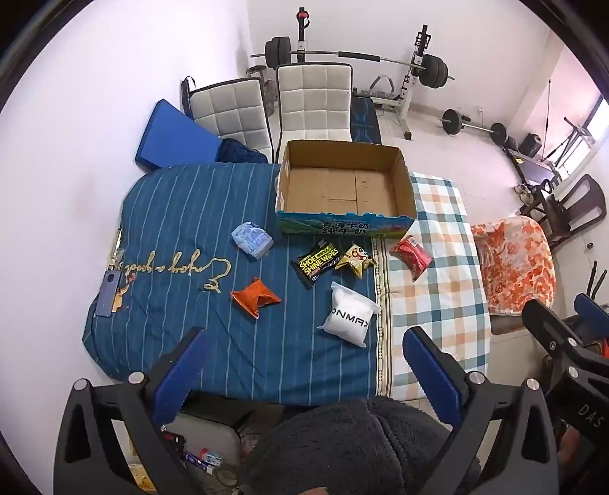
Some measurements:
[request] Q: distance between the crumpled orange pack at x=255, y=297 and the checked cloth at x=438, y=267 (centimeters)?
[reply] 48.2 cm
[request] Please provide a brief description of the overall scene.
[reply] A table covered with a blue striped cloth and a checkered cloth holds an open cardboard box and several small packets. Two chairs with pale padded backs stand behind it, and exercise equipment, including barbells, occupies the back of the white-walled room. Dark gripper jaws with blue pads are visible in the foreground.
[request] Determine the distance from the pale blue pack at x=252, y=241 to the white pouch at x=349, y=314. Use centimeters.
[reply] 29.3 cm
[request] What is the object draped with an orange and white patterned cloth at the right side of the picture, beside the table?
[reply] It appears to be a seat covered with a patterned cloth.
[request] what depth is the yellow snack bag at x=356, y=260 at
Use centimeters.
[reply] 54.3 cm
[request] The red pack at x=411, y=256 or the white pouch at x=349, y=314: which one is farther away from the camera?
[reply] the red pack
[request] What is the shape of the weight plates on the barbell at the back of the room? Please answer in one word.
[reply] Round
